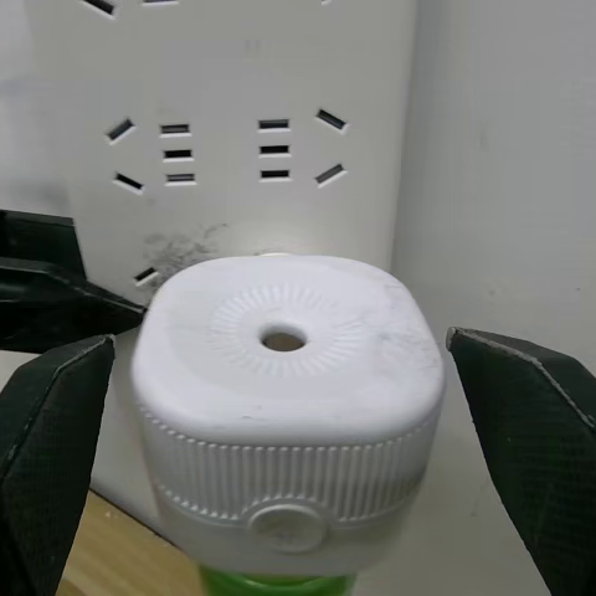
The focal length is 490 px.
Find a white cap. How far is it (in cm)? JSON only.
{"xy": [287, 373], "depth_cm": 8.4}
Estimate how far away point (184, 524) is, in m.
0.087
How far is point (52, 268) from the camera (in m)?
0.132
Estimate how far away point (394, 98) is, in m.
0.107
